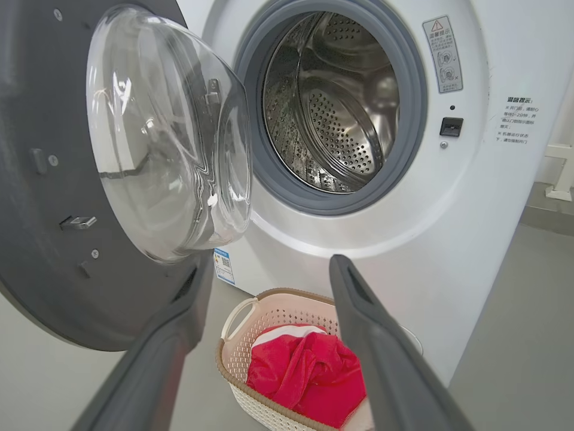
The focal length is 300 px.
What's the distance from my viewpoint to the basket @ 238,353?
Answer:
About 0.507 metres
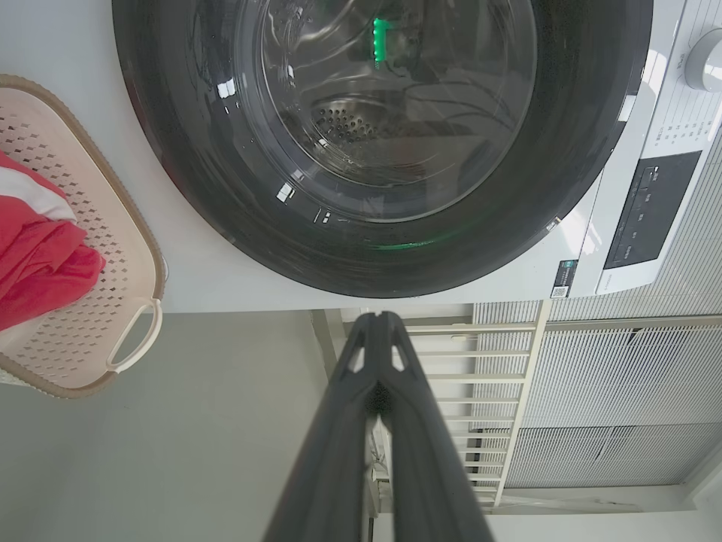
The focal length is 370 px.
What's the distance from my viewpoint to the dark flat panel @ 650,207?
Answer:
About 0.436 metres
